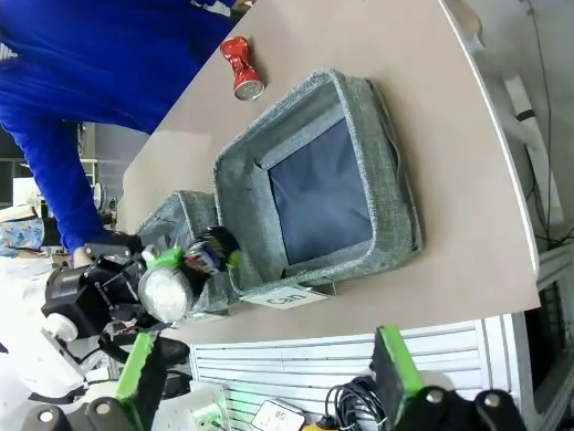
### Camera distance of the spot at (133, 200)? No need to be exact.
124 cm

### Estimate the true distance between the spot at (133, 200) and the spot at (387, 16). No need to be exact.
103 cm

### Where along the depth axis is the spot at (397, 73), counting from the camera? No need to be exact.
45 cm

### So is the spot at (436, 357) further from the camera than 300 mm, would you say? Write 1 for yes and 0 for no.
1

